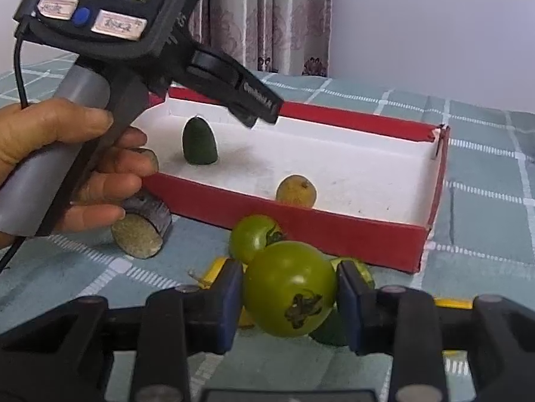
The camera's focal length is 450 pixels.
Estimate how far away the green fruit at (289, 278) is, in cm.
14.1
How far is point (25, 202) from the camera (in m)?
0.179
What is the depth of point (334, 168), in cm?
40.0
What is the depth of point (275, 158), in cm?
41.3
